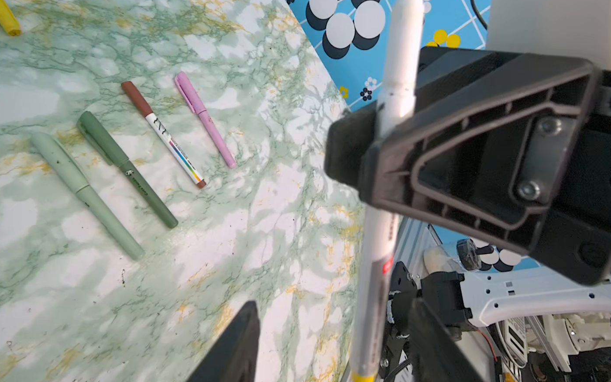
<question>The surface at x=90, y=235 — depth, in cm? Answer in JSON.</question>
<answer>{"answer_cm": 29.4}</answer>
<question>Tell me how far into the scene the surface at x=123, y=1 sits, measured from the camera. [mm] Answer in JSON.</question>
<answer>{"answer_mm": 376}</answer>
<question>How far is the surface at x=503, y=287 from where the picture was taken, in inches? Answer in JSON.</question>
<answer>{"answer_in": 16.2}</answer>
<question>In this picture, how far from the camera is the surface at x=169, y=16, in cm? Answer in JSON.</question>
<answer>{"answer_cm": 41.7}</answer>
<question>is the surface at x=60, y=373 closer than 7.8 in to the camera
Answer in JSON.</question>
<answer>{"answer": false}</answer>
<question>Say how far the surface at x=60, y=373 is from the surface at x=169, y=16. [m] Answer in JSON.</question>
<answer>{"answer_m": 0.395}</answer>
